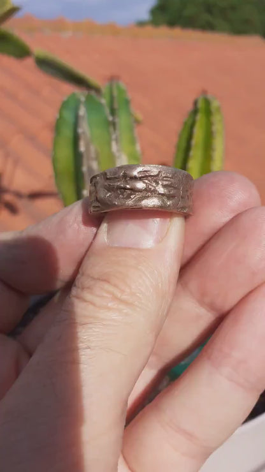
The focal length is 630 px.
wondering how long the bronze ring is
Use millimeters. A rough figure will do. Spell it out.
twenty-two millimetres
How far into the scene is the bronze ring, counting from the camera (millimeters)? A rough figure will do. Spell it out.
one hundred thirty-four millimetres
